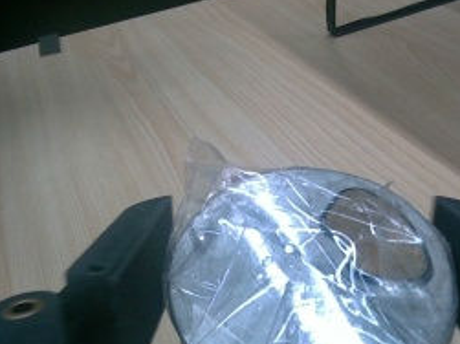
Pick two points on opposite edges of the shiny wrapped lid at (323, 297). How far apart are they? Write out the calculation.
Real span ≈ 5.7 cm
Edge pixels: (168, 268), (454, 322)
Span in pixels = sqrt((454 - 168)^2 + (322 - 268)^2) = 291 px
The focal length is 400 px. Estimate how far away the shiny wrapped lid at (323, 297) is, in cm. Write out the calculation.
Depth = focal length * real span / span in pixels = 400 * 5.7 / 291 = 7.8 cm
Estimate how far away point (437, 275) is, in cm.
7.9
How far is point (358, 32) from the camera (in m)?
0.472
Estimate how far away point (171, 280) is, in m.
0.081
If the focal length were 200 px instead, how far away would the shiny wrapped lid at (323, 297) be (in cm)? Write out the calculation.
Depth = focal length * real span / span in pixels = 200 * 5.7 / 291 = 3.9 cm
